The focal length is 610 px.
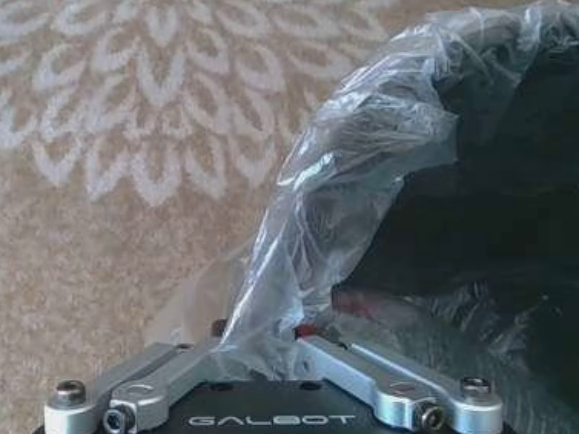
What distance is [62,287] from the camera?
0.46 m

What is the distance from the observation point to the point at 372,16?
586 millimetres

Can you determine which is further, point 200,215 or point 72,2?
point 72,2

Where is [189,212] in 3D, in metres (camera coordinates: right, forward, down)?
(-0.082, 0.492, -0.004)

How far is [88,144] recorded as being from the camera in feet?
1.63

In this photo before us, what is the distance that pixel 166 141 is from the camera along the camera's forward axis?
50.9 centimetres

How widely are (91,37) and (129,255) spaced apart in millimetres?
210

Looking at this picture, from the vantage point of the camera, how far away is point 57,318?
1.466ft

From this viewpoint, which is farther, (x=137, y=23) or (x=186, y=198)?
(x=137, y=23)

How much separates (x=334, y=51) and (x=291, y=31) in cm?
4.5

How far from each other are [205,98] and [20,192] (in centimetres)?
17.6

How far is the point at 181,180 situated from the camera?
50.0cm

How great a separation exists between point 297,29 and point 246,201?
0.594ft

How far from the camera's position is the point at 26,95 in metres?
0.50

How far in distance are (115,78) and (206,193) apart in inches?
5.34

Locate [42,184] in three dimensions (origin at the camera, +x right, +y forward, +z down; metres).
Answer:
(-0.203, 0.478, -0.026)

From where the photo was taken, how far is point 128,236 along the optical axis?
477mm

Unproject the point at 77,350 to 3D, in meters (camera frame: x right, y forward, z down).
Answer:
(-0.158, 0.442, 0.100)

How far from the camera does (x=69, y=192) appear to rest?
480 mm

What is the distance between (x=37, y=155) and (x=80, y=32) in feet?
0.42
